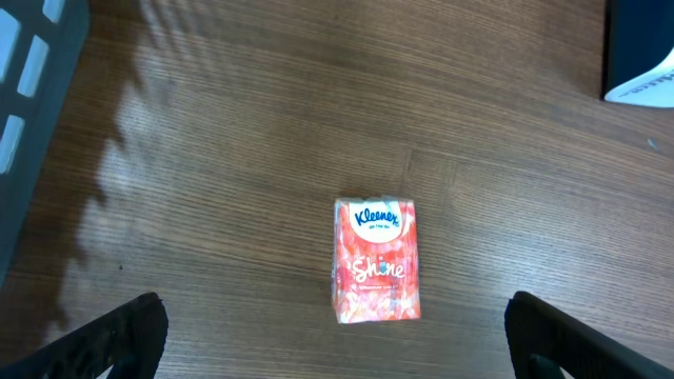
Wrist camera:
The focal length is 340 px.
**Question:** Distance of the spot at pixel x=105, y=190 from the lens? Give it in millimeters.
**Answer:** Approximately 208 millimeters.

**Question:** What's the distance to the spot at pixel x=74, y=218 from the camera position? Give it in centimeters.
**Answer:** Its depth is about 20.4 centimeters.

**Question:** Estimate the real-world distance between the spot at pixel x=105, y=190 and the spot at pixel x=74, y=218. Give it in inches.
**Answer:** About 1.0 inches.

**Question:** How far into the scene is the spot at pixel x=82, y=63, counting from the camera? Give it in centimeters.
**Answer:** Maybe 20.7 centimeters.

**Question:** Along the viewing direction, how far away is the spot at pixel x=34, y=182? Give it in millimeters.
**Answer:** 200 millimeters, roughly.

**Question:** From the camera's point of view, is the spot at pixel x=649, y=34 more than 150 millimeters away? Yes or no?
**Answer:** Yes.

